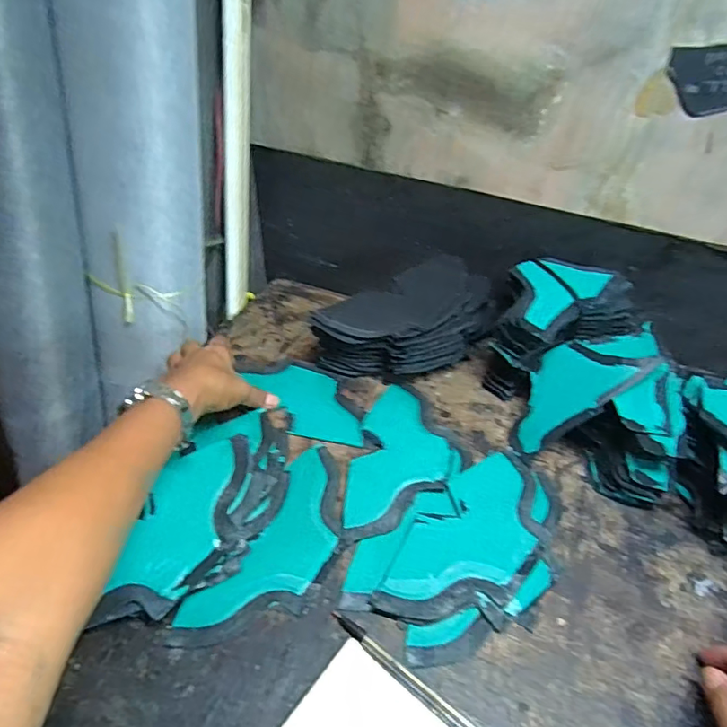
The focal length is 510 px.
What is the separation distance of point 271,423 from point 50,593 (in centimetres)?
27.2

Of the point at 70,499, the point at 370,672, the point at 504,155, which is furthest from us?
the point at 504,155

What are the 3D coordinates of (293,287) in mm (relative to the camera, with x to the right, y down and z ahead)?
(-96, -105, 713)

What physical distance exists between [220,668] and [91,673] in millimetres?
85

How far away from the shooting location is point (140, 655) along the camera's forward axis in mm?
355

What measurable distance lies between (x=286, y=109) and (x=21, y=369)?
0.422 meters

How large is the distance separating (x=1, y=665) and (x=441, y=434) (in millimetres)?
372

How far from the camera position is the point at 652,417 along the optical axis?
0.430m

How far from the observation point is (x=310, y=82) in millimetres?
598

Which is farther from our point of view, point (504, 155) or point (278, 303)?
point (278, 303)

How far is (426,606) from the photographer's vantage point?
37.7 cm

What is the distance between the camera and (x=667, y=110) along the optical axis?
0.462 meters

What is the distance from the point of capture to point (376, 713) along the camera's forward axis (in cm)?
31.5

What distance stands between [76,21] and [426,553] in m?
0.528

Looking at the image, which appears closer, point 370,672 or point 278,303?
point 370,672

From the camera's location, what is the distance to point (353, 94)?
1.904ft

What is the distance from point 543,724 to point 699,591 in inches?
6.67

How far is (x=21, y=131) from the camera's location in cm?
44.5

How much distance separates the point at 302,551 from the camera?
16.25 inches

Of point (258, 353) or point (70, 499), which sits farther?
point (258, 353)

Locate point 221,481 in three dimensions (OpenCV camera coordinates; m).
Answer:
(-0.117, 0.097, 0.423)

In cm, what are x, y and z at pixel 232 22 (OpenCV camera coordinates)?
(-13.1, -33.9, 51.3)

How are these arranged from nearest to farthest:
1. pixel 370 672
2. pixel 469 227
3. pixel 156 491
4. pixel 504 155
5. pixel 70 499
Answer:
1. pixel 70 499
2. pixel 370 672
3. pixel 156 491
4. pixel 504 155
5. pixel 469 227
